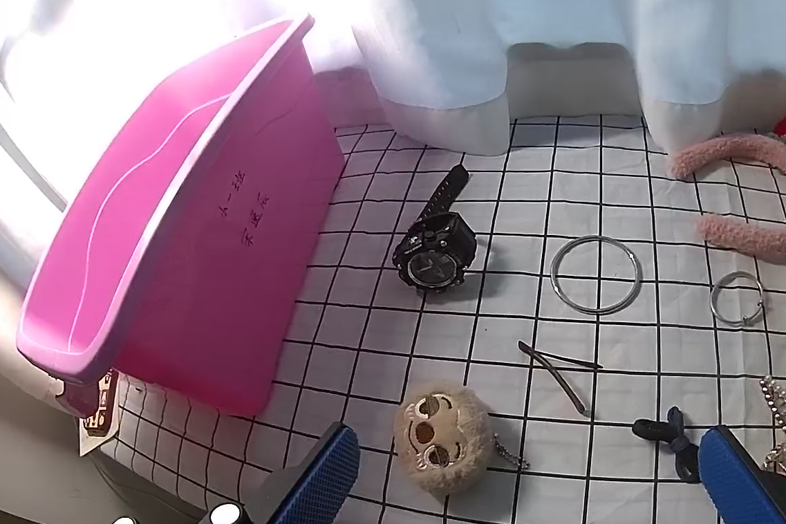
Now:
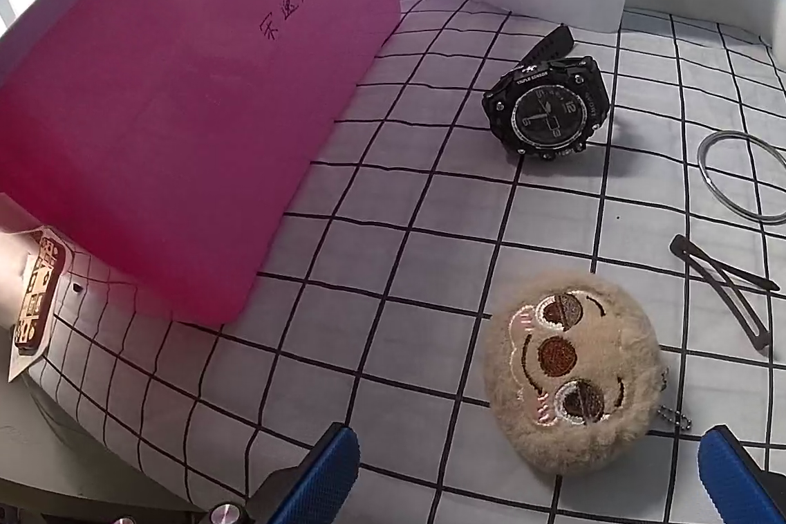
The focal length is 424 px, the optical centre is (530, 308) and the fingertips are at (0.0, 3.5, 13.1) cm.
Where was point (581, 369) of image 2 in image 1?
[436, 439]
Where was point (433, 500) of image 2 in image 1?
[381, 512]
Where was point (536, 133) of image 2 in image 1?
[427, 278]
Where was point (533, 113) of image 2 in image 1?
[422, 267]
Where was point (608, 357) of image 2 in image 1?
[450, 432]
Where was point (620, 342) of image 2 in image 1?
[457, 423]
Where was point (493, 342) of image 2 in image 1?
[397, 424]
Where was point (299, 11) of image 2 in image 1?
[264, 216]
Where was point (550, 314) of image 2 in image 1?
[422, 408]
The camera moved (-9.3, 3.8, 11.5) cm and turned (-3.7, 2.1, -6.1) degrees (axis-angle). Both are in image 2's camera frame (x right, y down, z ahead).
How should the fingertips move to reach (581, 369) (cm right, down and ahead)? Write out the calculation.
In image 1: (436, 439)
Lens distortion: small
With the camera's turn undone = (436, 439) rotated by (3.7, -2.1, 6.1) degrees = (409, 399)
Disparity in x = 409 - 581 = -172 px
Pixels from centre = 409 - 530 = -121 px
Depth = (focal length * move right - pixels from centre * move ahead) / disparity = (424 * (-9.3) - (-121) * 11.5) / (-172) = (-3943.2 - (-1391.5)) / (-172) = -2551.7 / (-172) = 14.8 cm
Right of the camera = (x - centre x) * depth / focal length = (581 - 530) * 14.8 / 424 = 1.8 cm
Down from the camera = (y - centre y) * depth / focal length = (369 - 308) * 14.8 / 424 = 2.1 cm
From the fingertips = (right, down, depth) - fingertips = (1.8, 2.1, 14.8) - (0.0, 3.5, 13.1) = (1.8, -1.4, 1.7) cm
Between the fingers? no
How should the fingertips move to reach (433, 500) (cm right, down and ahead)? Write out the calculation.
In image 1: (381, 512)
Lens distortion: too large to triangulate
Estimated depth: about 15.8 cm
Right of the camera: about -4.0 cm
Down from the camera: about 7.9 cm
From the fingertips = (right, down, depth) - fingertips = (-4.0, 7.9, 15.8) - (0.0, 3.5, 13.1) = (-4.0, 4.4, 2.7) cm
Between the fingers? no
